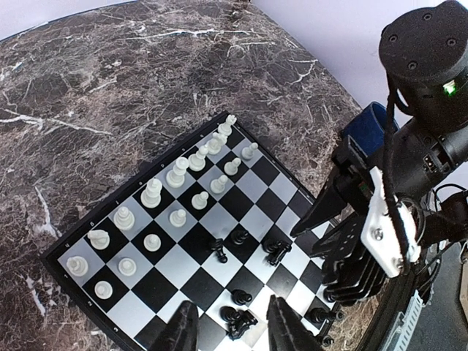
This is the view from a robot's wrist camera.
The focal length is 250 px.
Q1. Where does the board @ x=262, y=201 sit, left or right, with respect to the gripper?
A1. Right, no doubt.

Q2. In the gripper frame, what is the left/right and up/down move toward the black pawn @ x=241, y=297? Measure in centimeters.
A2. Shift 1.0cm right and 10.8cm down.

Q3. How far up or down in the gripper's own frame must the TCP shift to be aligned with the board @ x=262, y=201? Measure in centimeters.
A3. Move the gripper 5.6cm down.

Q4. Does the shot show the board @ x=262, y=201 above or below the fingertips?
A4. The board @ x=262, y=201 appears above the fingertips in the shot.

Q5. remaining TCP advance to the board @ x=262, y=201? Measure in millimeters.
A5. 189mm in the pointing direction.

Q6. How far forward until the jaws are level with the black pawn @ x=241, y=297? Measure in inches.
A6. It's 3.6in.

